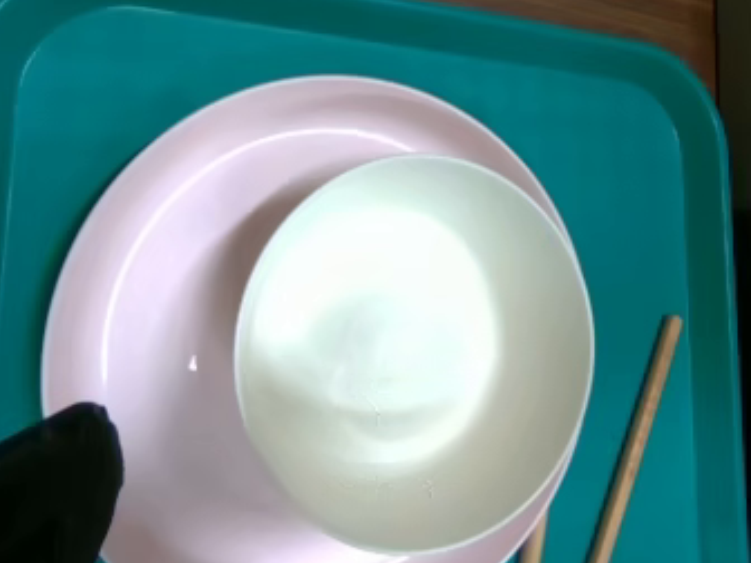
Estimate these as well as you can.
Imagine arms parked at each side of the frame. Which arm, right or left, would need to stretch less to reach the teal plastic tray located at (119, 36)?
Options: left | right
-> left
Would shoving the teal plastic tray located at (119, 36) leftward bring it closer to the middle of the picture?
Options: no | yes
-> no
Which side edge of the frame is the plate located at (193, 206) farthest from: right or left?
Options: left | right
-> right
